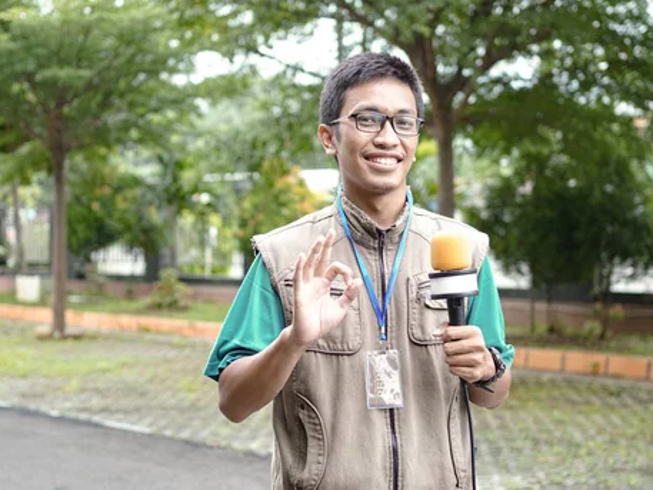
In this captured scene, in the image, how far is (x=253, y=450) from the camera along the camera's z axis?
704 centimetres

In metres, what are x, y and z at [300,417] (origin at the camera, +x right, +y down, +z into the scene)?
(-0.06, 0.39, 2.10)

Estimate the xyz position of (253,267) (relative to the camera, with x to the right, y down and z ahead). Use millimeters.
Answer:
(-172, 54, 2180)

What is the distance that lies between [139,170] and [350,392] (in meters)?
27.3

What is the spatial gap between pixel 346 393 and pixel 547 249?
10001 mm

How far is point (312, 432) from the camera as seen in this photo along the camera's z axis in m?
2.08

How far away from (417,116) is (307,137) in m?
9.45

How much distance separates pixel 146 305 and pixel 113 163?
16.2 ft

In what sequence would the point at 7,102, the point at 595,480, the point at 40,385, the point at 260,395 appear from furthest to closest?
the point at 7,102 > the point at 40,385 > the point at 595,480 > the point at 260,395

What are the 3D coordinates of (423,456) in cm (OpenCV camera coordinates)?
(22, 48, 211)

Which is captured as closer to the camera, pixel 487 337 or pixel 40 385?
pixel 487 337

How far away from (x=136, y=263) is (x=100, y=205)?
67.5 inches

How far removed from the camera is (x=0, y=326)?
16.1 meters

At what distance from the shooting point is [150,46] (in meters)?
12.3

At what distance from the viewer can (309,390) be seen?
208cm

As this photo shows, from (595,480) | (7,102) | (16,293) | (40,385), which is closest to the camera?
(595,480)

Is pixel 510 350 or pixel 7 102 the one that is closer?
pixel 510 350

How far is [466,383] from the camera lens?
2216mm

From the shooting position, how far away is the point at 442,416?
2136 mm

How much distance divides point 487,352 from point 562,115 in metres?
8.61

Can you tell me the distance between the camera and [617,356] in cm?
996

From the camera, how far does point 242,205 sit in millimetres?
18944

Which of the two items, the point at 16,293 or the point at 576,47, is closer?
the point at 576,47
